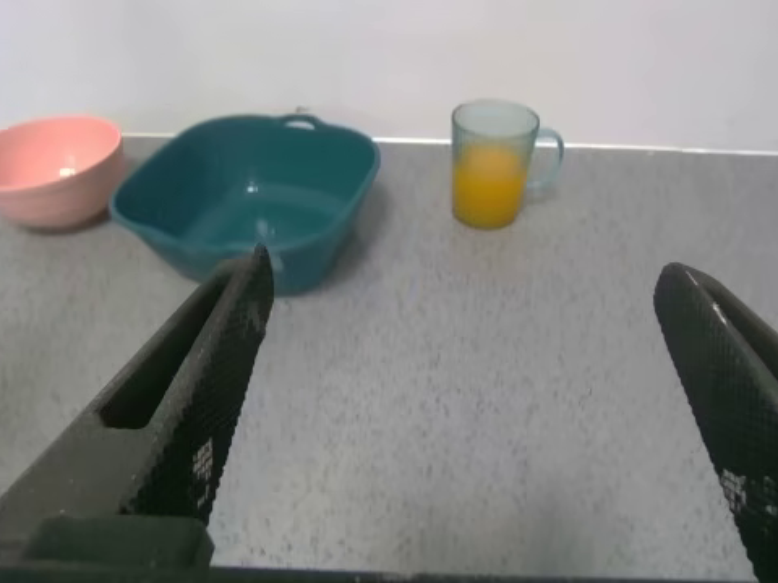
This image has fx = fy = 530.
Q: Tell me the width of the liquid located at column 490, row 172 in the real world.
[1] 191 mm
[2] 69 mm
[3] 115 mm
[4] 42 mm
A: 2
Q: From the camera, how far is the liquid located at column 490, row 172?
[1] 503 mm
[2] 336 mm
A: 1
